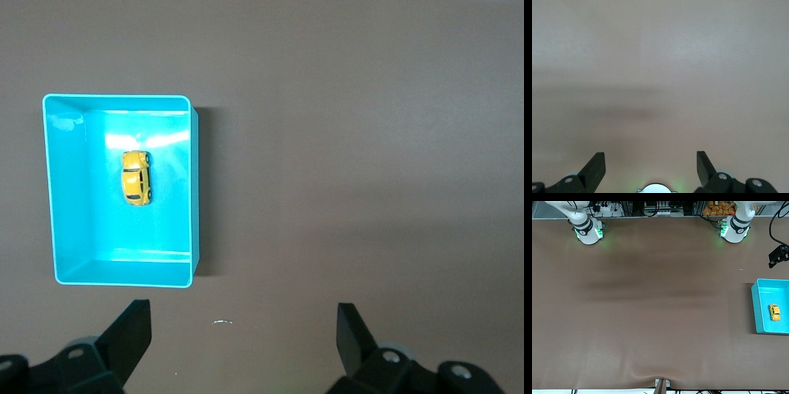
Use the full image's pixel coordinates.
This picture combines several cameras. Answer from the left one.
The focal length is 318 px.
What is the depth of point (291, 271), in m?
0.645
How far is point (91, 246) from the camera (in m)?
0.639
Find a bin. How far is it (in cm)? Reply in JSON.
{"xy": [194, 189], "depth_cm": 57.0}
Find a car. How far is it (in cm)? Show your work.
Position in the image: (137, 177)
Endpoints: (133, 151), (137, 206)
Span in the image = √((137 - 133)² + (206 - 151)²) = 55 px
True span ≈ 10.3 cm
Distance = focal length · true span / span in the image = 318 · 10.3 / 55 = 59.6 cm
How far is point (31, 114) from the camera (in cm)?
60.7
